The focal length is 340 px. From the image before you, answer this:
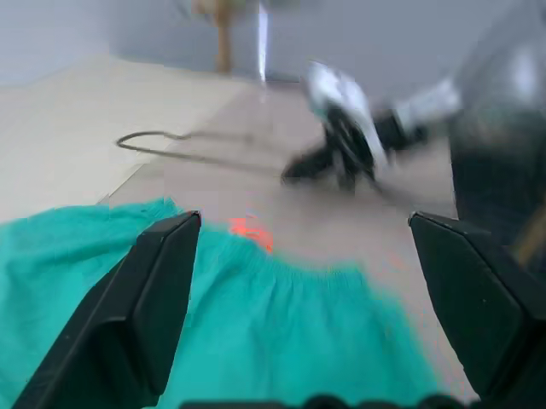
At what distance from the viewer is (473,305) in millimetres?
73

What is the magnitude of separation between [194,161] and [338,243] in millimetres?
232

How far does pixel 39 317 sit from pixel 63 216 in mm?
95

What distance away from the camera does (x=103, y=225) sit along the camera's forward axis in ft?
0.99

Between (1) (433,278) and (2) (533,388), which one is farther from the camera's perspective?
(1) (433,278)

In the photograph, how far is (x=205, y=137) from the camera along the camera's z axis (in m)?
0.52

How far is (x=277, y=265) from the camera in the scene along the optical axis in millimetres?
291

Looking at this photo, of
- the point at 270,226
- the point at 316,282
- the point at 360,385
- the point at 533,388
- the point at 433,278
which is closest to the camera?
the point at 533,388

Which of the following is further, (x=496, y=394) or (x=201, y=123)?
(x=201, y=123)

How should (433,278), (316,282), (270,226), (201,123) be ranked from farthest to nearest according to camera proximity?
(201,123) → (270,226) → (316,282) → (433,278)

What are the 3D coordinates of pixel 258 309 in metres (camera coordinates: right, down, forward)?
(-0.011, 0.077, 0.250)

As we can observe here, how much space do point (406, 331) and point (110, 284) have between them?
0.748 feet

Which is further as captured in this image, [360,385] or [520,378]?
[360,385]

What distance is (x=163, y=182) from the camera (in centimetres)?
41.5

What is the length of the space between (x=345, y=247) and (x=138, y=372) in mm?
292

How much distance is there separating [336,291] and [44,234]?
0.812ft

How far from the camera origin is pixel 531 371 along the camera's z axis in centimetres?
6.1

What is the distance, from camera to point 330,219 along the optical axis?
376mm

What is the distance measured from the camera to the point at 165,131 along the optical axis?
1.735 ft

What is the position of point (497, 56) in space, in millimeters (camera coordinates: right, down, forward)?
(209, -141, 308)

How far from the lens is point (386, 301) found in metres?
0.26

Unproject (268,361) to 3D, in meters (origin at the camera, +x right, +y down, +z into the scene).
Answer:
(-0.003, 0.104, 0.225)

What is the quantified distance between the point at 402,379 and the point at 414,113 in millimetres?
246
